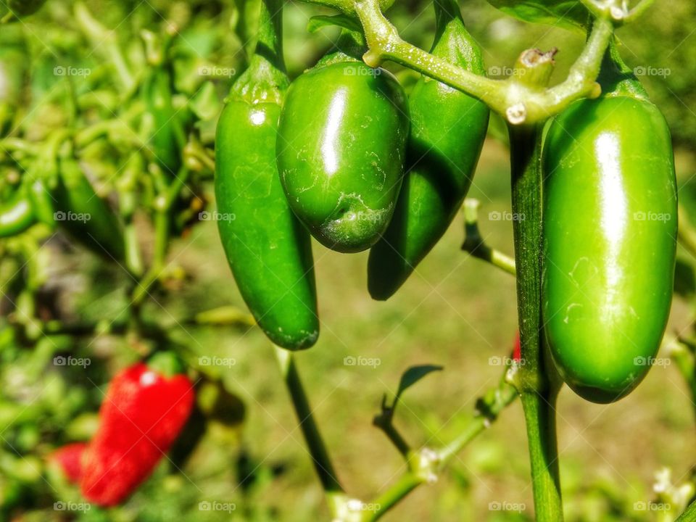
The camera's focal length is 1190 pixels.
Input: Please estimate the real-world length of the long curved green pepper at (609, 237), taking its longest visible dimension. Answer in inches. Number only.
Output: 2.6
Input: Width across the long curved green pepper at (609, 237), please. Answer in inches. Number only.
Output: 0.9
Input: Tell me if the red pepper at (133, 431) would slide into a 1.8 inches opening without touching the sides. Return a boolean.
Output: True
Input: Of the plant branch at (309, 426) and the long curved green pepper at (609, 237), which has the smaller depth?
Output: long curved green pepper
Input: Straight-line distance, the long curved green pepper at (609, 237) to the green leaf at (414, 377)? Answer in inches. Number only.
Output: 3.3
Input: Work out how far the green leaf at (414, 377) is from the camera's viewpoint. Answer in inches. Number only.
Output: 11.4
